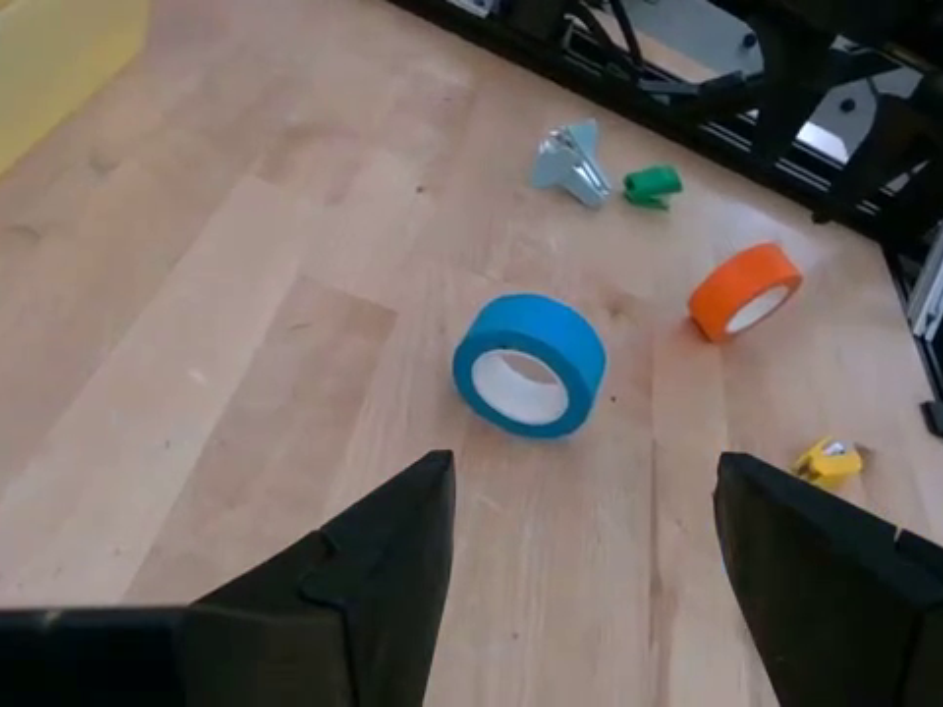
Q1. Is the blue tape roll at (x=541, y=336) wider than 0.076 m in width? Return a boolean.
A1. False

Q2. The orange tape roll at (x=749, y=285) doesn't move. Which way, right or left, does the blue tape roll at (x=541, y=336) need to travel in the image to reach it?
A2. right

